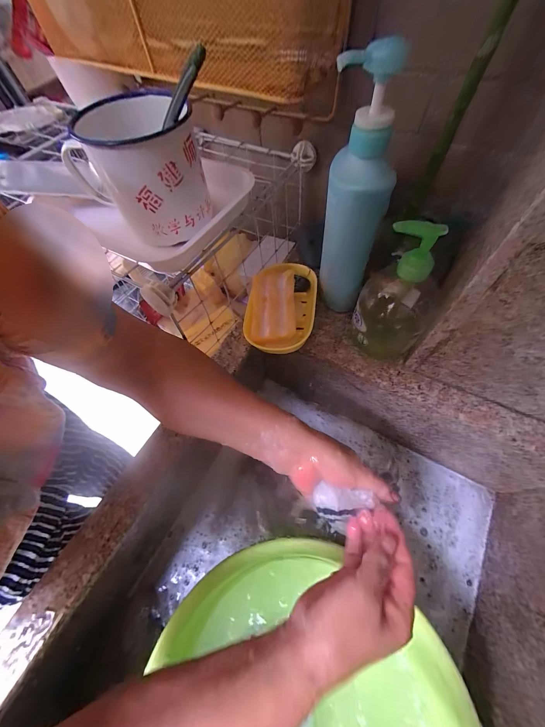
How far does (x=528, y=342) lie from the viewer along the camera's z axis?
0.238 meters

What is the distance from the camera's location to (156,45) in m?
0.328

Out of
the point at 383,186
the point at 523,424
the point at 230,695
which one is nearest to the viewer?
the point at 230,695

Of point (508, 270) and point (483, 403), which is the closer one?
point (508, 270)

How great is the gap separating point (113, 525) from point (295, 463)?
20.4cm

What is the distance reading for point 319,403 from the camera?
544mm

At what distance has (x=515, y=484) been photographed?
40.6 cm

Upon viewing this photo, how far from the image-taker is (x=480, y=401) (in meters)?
0.323

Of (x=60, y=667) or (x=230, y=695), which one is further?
(x=60, y=667)

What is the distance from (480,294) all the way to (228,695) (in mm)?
360

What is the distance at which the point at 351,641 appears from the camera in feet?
0.646

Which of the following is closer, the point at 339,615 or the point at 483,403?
the point at 339,615

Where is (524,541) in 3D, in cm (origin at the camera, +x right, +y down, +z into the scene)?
(35.2, 24.9, 37.0)

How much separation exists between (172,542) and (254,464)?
184 millimetres

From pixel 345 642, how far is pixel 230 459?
33.7 centimetres

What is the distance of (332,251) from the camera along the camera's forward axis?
350mm

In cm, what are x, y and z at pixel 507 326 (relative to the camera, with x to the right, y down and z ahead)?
(20.9, -3.2, 23.5)

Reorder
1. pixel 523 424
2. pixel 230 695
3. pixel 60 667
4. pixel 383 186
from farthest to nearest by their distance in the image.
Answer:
pixel 60 667, pixel 523 424, pixel 383 186, pixel 230 695

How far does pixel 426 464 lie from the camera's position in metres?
0.493

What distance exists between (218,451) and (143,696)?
1.052ft

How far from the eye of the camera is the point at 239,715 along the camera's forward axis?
0.179m

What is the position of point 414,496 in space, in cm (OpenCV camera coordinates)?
(25.3, 23.6, 47.2)

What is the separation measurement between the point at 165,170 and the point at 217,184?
0.367 feet
